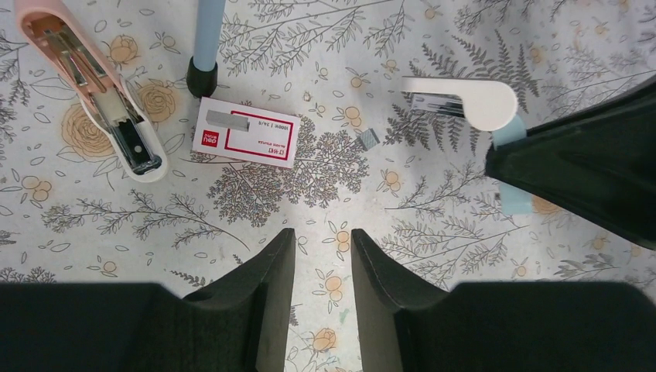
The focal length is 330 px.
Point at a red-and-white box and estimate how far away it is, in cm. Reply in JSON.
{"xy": [263, 143], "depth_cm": 22.9}
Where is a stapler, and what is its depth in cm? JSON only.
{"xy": [51, 29], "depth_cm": 16.2}
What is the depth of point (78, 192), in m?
0.218
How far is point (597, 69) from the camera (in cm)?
31.3
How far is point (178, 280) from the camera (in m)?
0.232
